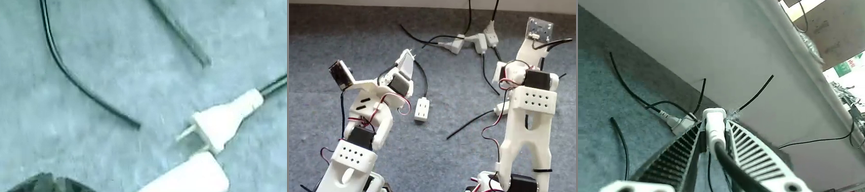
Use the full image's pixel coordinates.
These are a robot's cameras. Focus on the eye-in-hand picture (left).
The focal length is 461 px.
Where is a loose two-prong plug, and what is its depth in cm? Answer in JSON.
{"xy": [221, 121], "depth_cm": 24.6}
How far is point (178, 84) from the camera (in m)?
0.256
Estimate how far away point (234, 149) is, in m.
0.249
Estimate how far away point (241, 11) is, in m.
0.262
